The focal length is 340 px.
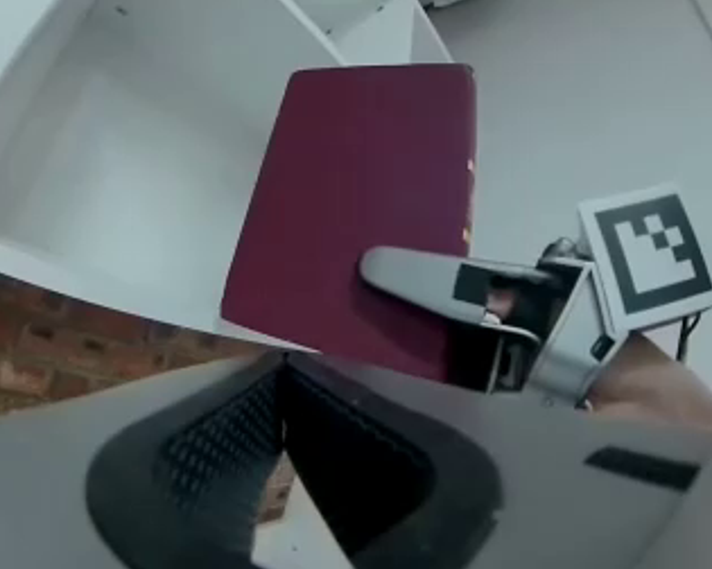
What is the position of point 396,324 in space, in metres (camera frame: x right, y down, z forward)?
(0.024, 0.024, 0.213)

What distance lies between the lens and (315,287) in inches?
9.08

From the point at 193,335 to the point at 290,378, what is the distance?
1.716 ft

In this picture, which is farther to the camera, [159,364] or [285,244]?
[159,364]

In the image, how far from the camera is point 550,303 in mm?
177

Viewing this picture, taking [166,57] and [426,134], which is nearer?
[426,134]

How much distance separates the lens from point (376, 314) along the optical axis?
0.22 metres

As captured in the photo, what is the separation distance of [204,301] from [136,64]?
37.1cm

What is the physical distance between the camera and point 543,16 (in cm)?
98.2

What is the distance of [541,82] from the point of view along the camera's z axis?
3.194 ft

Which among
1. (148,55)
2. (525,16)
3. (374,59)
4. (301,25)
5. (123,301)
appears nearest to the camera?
(123,301)

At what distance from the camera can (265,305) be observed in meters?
0.24

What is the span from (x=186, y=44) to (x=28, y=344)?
18.18 inches

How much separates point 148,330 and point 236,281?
1.151ft

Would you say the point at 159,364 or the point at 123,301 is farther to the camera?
the point at 159,364

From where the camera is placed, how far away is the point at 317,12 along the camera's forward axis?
551 mm

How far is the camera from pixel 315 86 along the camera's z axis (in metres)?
0.25

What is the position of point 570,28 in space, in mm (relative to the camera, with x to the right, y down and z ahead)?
(820, -835, 926)

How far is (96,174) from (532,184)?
107.2cm

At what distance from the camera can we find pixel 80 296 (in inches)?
6.56

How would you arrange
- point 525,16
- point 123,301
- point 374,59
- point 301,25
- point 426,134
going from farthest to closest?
1. point 525,16
2. point 374,59
3. point 301,25
4. point 426,134
5. point 123,301

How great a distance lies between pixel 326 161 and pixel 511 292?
0.15m

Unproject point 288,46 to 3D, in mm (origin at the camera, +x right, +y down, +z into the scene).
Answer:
(-70, -270, 320)
